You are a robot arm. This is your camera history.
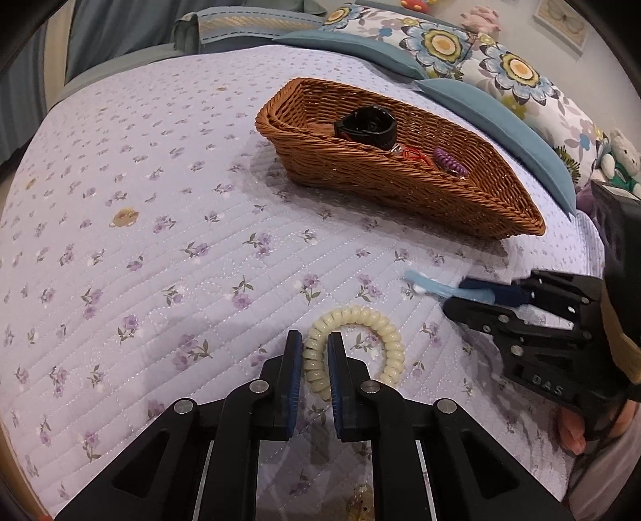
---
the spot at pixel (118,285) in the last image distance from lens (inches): 4
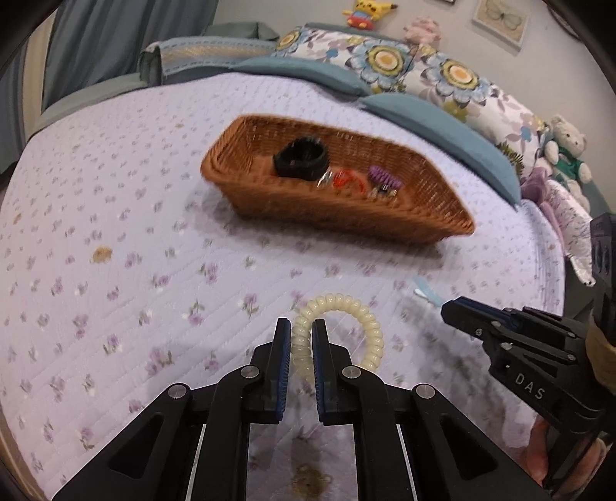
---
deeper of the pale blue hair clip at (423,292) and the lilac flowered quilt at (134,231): pale blue hair clip
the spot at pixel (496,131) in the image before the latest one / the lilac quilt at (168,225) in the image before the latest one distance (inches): 31
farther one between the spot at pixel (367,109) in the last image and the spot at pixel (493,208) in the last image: spot at pixel (367,109) in the last image
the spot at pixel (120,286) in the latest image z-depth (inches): 5
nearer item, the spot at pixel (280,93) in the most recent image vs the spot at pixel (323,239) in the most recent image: spot at pixel (323,239) in the most recent image
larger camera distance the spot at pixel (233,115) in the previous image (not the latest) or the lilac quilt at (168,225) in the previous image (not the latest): spot at pixel (233,115) in the previous image (not the latest)
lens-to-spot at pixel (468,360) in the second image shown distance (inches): 6
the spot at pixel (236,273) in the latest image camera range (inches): 7
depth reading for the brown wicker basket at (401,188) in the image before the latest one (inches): 7
